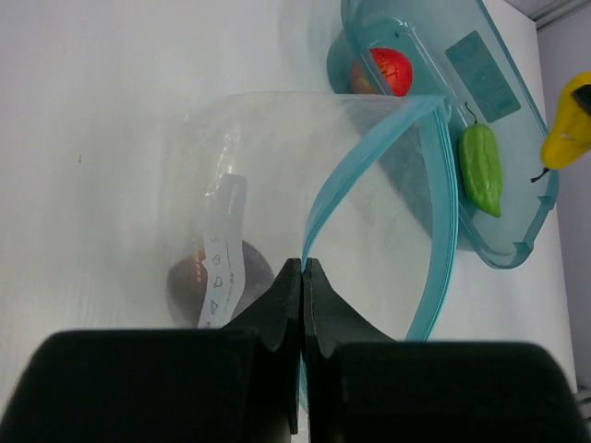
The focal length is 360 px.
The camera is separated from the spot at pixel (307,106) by 38.8 cm.
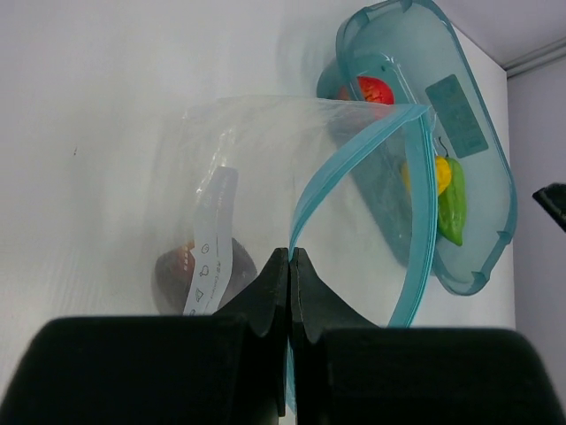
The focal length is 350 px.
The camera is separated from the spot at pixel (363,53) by 47.3 cm.
